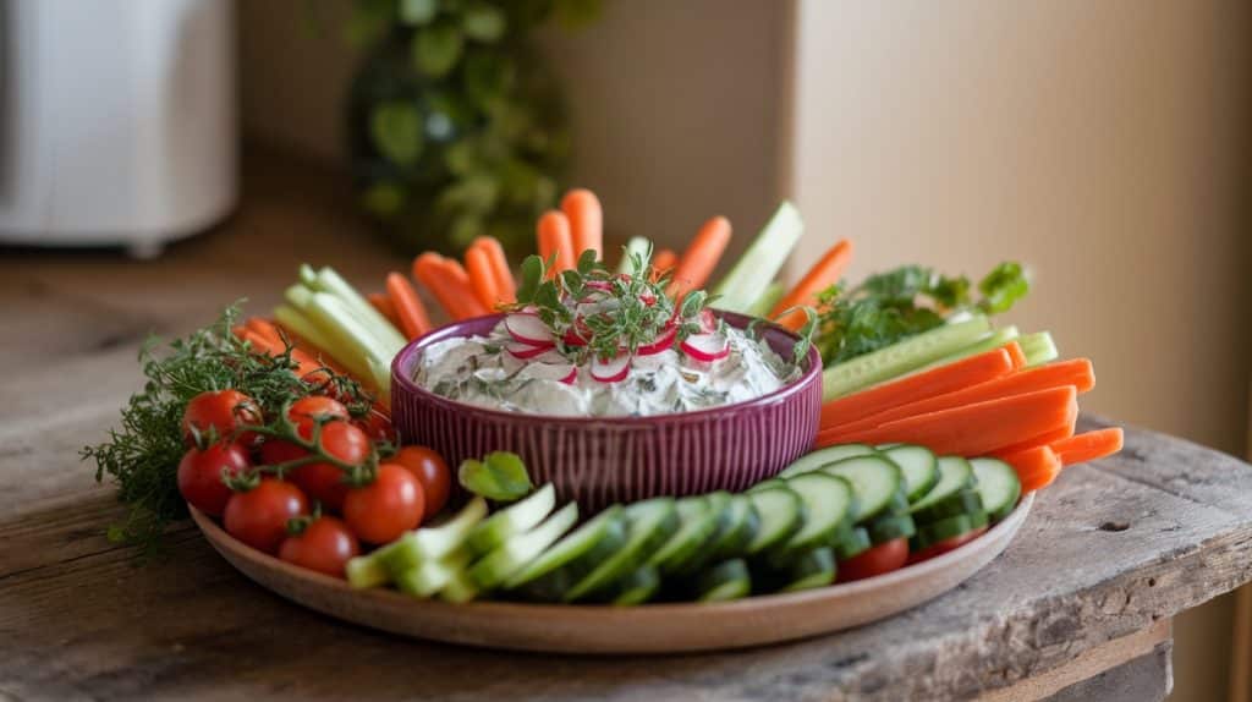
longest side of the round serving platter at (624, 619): 26.5cm
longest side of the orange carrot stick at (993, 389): 10.6cm
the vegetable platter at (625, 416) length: 37.8cm
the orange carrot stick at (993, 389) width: 1.8cm
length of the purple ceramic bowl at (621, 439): 15.2cm
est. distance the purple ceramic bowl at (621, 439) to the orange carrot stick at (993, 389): 16.5cm
